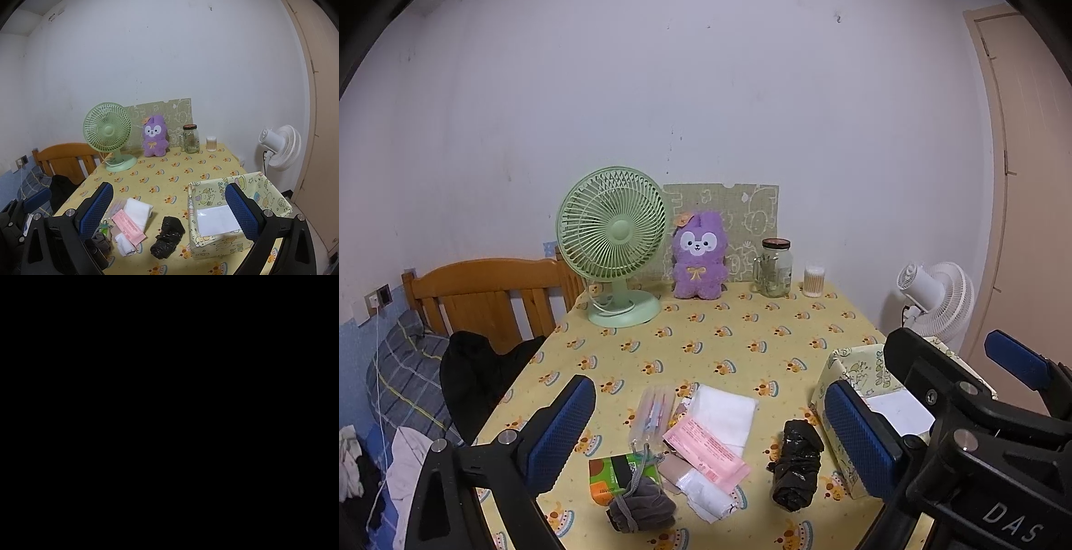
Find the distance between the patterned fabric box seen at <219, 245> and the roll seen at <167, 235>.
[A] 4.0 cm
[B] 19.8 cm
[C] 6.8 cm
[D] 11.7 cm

[D]

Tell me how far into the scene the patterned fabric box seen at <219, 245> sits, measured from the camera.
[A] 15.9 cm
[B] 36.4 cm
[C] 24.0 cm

[A]

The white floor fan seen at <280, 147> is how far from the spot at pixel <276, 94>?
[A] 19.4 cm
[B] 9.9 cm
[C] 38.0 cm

[C]

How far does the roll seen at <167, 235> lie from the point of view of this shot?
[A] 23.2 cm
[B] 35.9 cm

[A]

